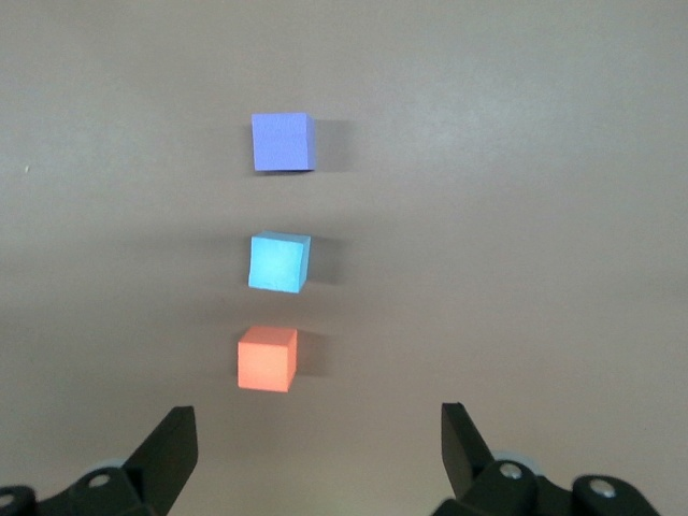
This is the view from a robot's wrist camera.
Query: In a y-up frame laid over the photo, is the y component of the offset vector from the blue block at column 283, row 134 toward the orange block at column 266, row 346 negative or positive?
Result: Negative.
Query: If y counts upward from the bottom of the image, does max(y of the blue block at column 283, row 134, y of the orange block at column 266, row 346) equal the y of the blue block at column 283, row 134?
Result: Yes.
